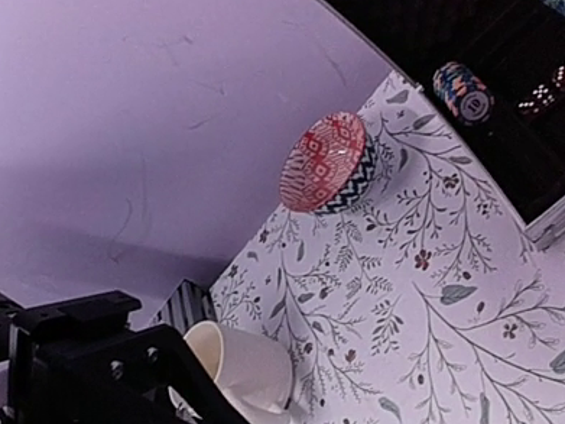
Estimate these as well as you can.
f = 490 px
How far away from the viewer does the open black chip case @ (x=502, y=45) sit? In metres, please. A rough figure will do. 0.41 metres
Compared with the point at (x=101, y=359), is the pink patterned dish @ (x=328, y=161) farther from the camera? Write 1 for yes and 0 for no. 1
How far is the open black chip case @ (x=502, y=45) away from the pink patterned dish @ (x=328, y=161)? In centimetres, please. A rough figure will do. 23 centimetres
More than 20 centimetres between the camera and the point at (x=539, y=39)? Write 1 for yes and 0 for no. 1
